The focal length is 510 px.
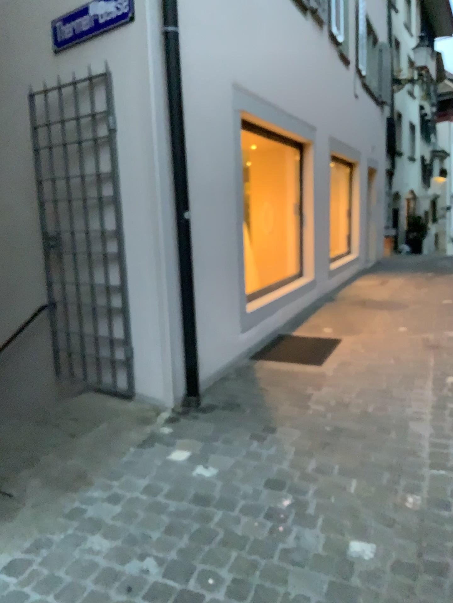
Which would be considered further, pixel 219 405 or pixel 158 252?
pixel 219 405

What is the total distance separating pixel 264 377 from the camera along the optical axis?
3.82 metres

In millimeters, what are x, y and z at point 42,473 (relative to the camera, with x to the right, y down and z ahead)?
(-898, 878, 2500)

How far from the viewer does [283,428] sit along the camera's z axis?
9.63 feet

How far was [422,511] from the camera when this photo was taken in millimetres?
2127

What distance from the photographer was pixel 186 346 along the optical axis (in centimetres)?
331

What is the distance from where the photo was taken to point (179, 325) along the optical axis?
3195mm

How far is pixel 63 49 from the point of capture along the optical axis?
3436 millimetres

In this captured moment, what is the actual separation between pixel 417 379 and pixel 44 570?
9.01 ft

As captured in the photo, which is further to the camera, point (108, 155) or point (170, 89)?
point (108, 155)

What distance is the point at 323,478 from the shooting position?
7.84ft

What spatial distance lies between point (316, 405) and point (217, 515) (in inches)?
52.0

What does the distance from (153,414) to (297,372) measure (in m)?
1.24

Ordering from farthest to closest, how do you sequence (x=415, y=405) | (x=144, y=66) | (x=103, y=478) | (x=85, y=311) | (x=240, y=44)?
(x=240, y=44)
(x=85, y=311)
(x=415, y=405)
(x=144, y=66)
(x=103, y=478)

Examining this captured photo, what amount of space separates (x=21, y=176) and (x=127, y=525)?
3.09 m

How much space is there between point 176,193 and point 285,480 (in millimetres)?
1778

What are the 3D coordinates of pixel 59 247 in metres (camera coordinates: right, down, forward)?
(-1.26, -0.36, 3.85)

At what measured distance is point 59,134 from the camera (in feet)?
11.9

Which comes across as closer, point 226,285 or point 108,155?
point 108,155

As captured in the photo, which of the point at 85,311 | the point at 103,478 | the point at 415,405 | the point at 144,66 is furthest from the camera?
the point at 85,311

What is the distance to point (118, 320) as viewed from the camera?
3484 millimetres

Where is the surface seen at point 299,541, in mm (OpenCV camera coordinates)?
(282, 942, 1940)

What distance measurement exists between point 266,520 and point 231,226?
2429 mm
